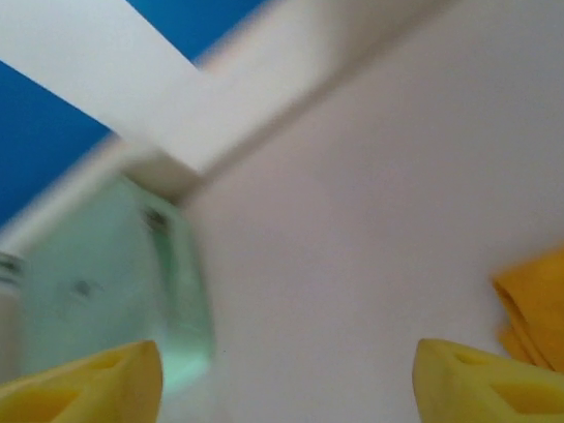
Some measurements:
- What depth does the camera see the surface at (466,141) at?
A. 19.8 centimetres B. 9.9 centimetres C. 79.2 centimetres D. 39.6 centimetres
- D
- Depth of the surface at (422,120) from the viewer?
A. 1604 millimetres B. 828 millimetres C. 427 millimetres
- C
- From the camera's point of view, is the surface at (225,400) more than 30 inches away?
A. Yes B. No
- B
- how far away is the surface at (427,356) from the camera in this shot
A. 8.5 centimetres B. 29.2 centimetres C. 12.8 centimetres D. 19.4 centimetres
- A
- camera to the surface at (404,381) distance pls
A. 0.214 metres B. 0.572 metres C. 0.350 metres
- C
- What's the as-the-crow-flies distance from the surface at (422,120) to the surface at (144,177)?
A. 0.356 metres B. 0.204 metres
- A
